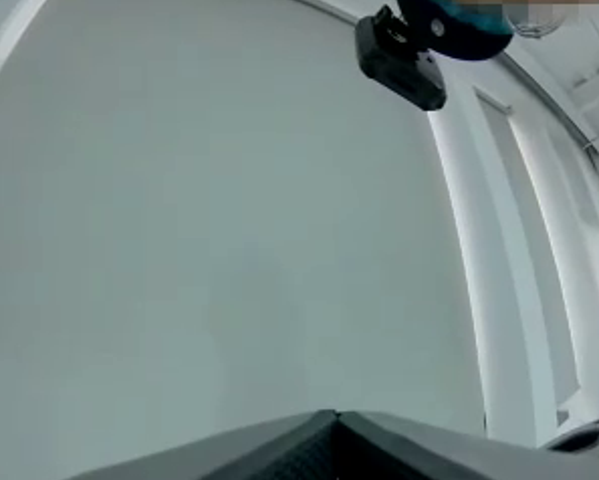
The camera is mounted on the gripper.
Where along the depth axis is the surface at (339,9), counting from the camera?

Estimated at 117.8 cm.

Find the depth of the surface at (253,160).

Approximately 79.9 cm.

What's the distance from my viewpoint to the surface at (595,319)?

Around 121.9 cm.

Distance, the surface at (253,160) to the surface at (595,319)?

approx 195.3 cm

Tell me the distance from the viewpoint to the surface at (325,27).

The depth is 113.4 cm.

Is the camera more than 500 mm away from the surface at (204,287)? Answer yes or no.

Yes.

